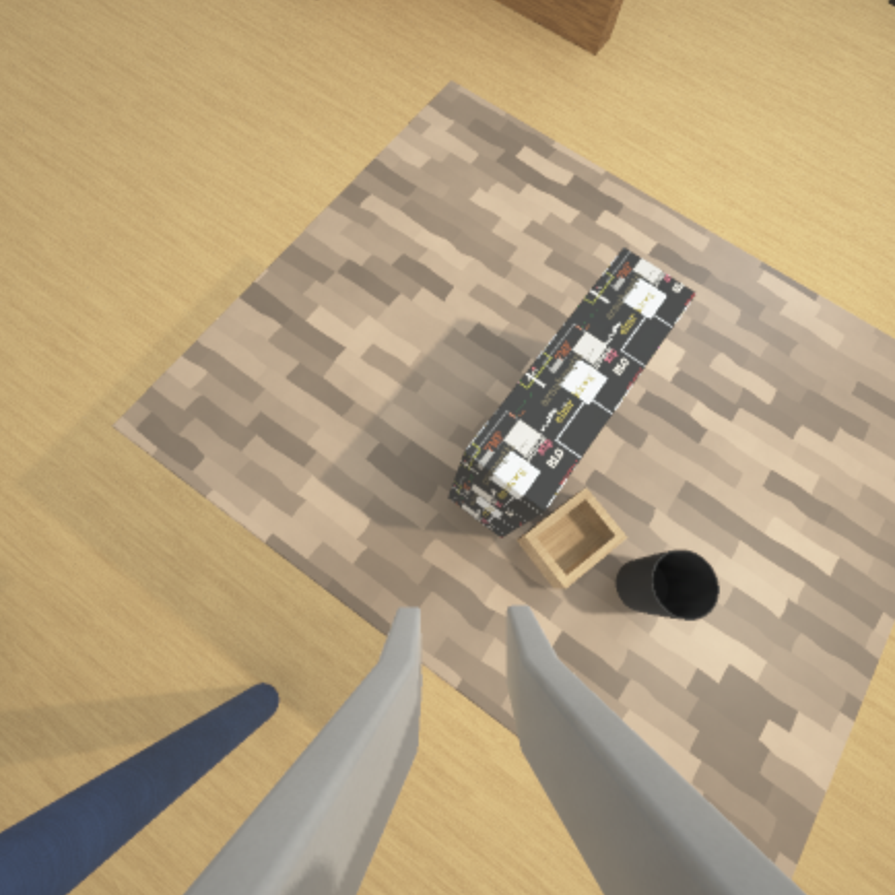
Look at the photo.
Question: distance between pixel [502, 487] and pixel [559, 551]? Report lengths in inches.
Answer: 6.9

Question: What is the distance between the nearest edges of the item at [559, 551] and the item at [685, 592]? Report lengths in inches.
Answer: 0.9

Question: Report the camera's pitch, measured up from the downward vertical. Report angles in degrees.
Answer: 17

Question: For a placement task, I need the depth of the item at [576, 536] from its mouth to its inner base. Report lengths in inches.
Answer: 1.2

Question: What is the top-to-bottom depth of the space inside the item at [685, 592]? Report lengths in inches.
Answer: 3.1

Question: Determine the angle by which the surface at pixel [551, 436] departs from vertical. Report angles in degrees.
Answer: 90

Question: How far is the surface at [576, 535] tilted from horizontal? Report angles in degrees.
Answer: 0

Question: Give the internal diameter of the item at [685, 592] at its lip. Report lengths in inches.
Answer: 2.2

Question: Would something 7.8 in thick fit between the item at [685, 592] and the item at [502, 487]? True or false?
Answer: False.

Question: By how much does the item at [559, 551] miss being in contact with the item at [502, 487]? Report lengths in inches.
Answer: 0.5

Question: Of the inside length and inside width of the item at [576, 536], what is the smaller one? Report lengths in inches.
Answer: 1.8

